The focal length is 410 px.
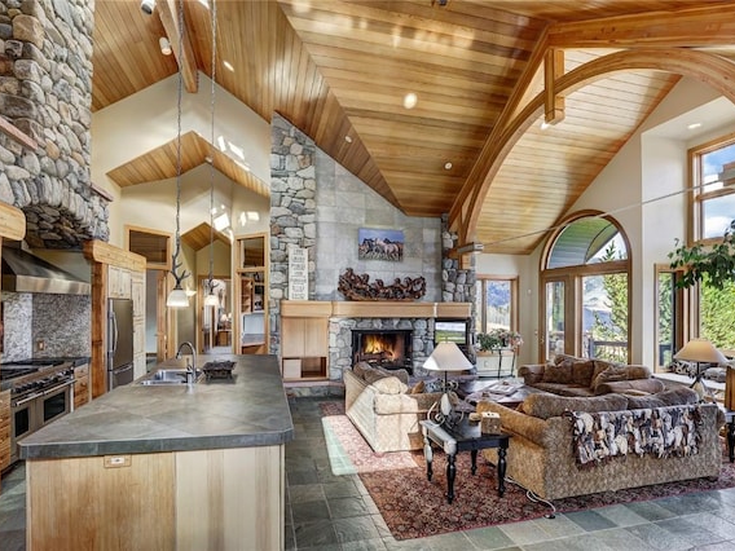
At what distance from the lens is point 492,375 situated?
1020 centimetres

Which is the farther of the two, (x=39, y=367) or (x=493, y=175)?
(x=493, y=175)

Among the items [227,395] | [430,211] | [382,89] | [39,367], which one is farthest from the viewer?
[430,211]

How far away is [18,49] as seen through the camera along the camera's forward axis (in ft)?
13.0

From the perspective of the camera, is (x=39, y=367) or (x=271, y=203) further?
(x=271, y=203)

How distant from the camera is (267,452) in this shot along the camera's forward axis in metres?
2.27

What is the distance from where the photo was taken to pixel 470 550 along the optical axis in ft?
9.76

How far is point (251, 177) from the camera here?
8518 mm

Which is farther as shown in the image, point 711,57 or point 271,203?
point 271,203

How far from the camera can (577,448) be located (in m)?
3.62

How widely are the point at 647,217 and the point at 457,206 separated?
3465 mm

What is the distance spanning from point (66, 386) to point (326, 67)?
5.28 metres

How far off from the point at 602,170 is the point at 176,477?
9.34 meters

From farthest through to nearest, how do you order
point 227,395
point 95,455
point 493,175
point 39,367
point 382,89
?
1. point 493,175
2. point 382,89
3. point 39,367
4. point 227,395
5. point 95,455

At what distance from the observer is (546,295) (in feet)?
33.4

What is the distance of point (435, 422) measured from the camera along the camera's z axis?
13.8 feet

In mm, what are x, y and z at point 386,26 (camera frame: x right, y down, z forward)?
(225, -3039, 5042)

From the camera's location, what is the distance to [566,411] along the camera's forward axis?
12.2ft

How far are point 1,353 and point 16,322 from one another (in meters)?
0.45

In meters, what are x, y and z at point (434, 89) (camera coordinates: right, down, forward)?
(0.96, -2.67, 5.96)

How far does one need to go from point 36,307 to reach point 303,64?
4.94 m

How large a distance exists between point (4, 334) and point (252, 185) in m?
5.26

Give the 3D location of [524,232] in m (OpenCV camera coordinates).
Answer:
(3.78, -1.04, 10.04)
